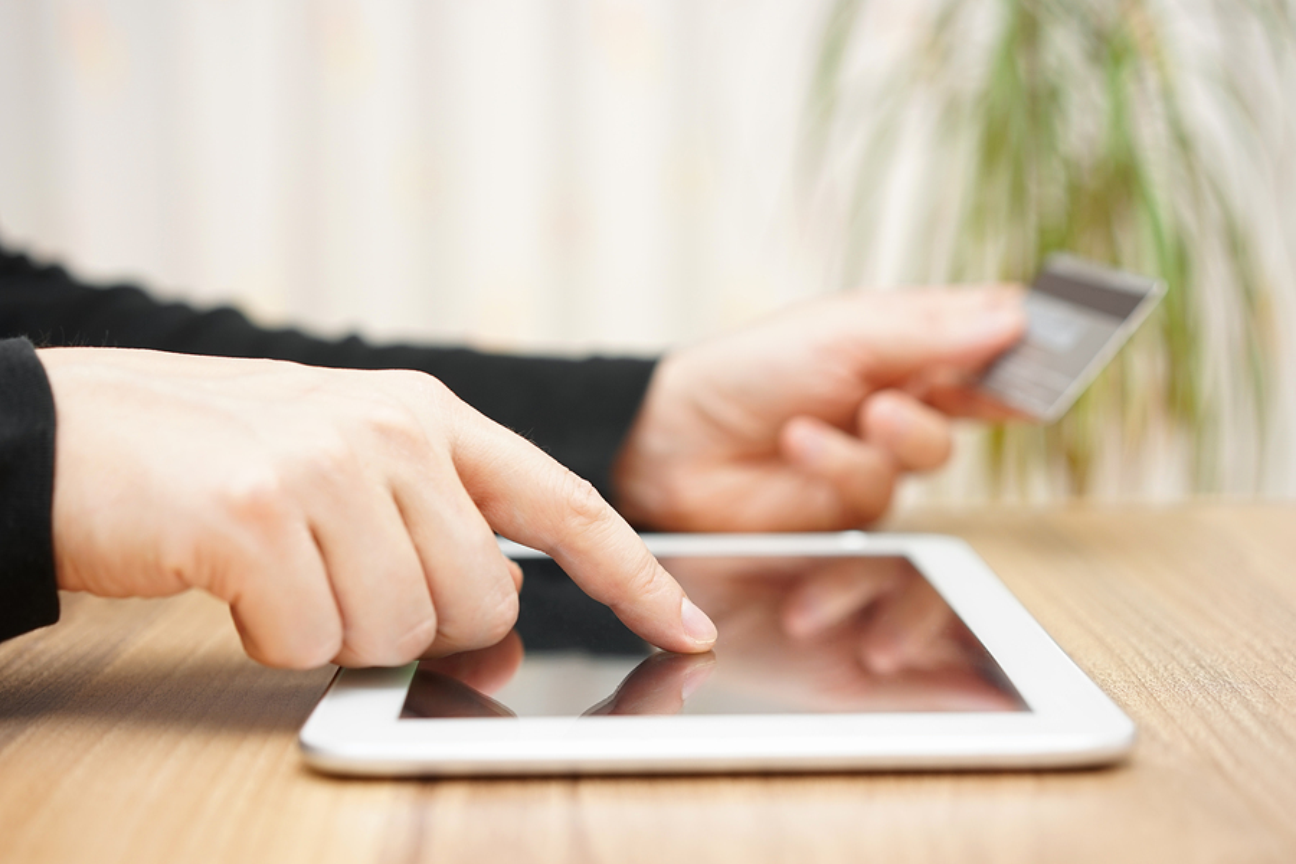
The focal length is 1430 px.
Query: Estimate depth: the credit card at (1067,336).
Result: The credit card at (1067,336) sits about 16.3in away.
